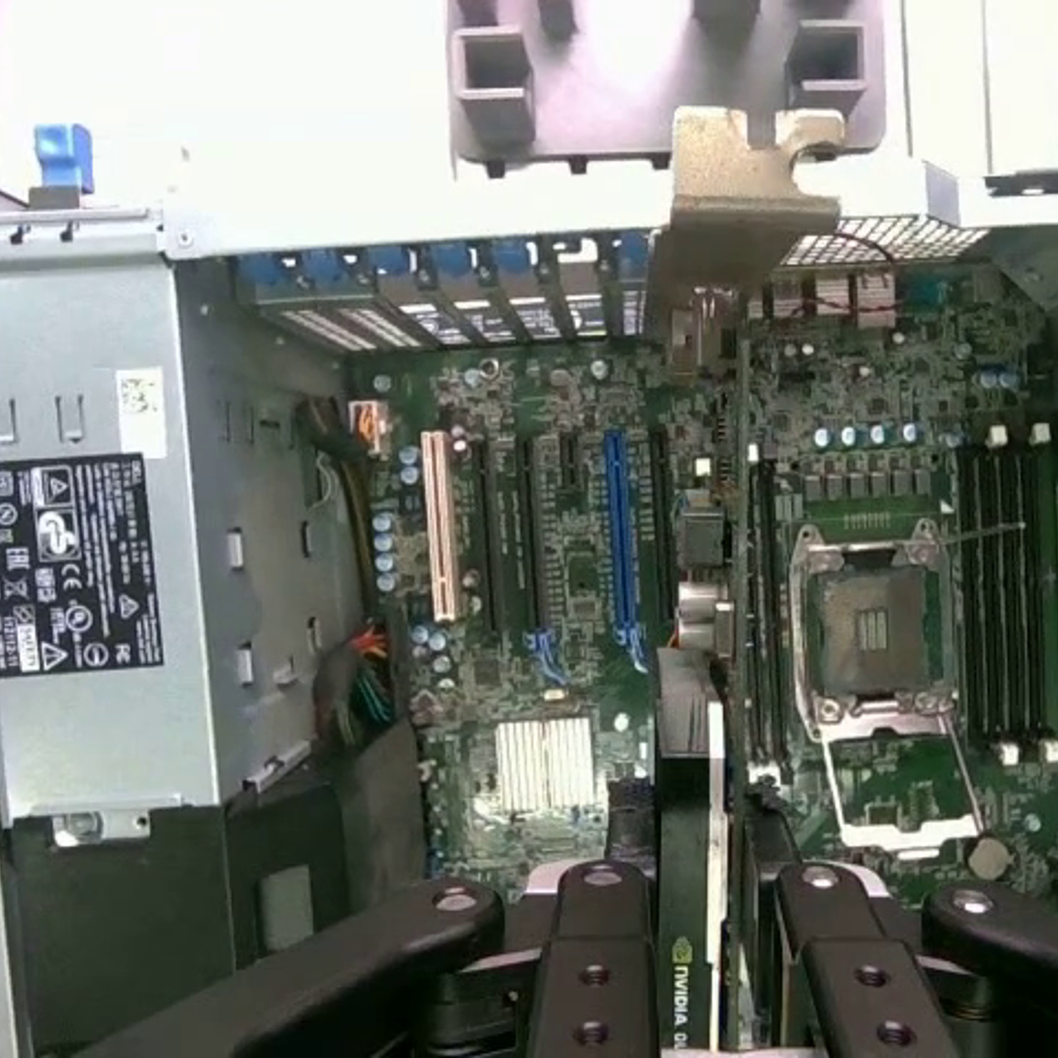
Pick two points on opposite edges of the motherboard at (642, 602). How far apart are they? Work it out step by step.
Actual span ≈ 31.2 cm
Endpoints: (384, 619), (1053, 576)
Span in the image = √((1053 - 384)² + (619 - 576)²) = 670 px
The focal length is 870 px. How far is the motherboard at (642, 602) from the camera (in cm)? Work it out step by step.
Distance from the camera = focal length · actual span / span in the image = 870 · 31.2 / 670 = 40.5 cm
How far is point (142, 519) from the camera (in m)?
0.256
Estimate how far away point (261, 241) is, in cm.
24.9
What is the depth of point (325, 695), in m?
0.338
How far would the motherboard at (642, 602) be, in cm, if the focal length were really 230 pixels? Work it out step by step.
Distance from the camera = focal length · actual span / span in the image = 230 · 31.2 / 670 = 10.7 cm
